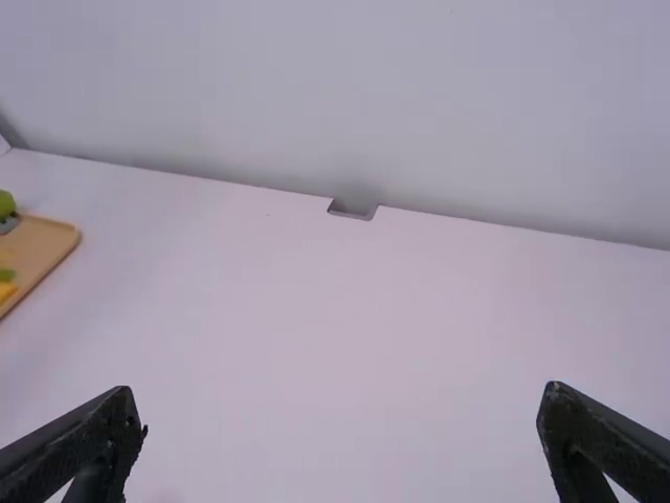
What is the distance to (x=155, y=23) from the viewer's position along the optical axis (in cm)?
50.7

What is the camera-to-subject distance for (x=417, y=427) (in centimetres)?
35.0

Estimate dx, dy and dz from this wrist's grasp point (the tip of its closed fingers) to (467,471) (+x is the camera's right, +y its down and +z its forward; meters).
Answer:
(0.103, 0.135, 0.227)

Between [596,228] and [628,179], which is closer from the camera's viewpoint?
[628,179]

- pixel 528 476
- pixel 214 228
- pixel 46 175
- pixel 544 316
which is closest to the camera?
pixel 528 476

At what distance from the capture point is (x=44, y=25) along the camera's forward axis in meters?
0.58

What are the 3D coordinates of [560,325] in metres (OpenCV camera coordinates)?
(0.215, 0.066, 0.391)

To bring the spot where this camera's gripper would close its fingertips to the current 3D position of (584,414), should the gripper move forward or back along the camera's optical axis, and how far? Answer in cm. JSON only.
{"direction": "back", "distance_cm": 1.8}

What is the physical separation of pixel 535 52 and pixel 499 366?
287mm

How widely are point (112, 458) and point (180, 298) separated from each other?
1.396 feet

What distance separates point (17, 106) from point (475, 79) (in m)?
0.82

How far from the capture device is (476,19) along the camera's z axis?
0.37m

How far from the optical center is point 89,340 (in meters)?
0.47

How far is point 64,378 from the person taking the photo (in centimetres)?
43.6

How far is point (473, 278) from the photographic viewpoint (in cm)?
44.4

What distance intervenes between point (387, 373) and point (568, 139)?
0.968 feet

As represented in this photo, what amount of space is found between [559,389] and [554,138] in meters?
0.40

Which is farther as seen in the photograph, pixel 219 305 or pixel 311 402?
pixel 219 305

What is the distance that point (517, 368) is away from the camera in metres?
0.37

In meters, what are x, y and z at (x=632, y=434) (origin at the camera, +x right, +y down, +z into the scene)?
(0.049, 0.029, 0.067)

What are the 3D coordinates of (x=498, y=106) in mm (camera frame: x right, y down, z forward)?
(166, -153, 416)

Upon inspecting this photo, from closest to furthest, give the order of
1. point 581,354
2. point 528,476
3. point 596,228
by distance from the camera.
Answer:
point 528,476 < point 581,354 < point 596,228

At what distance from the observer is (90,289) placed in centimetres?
51.9

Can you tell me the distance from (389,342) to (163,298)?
0.903 ft

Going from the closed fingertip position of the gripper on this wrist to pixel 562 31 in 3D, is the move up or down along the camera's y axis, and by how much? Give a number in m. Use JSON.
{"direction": "up", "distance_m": 0.227}

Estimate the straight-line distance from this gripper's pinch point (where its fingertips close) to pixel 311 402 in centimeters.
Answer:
30.2

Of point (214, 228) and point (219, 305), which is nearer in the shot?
point (219, 305)
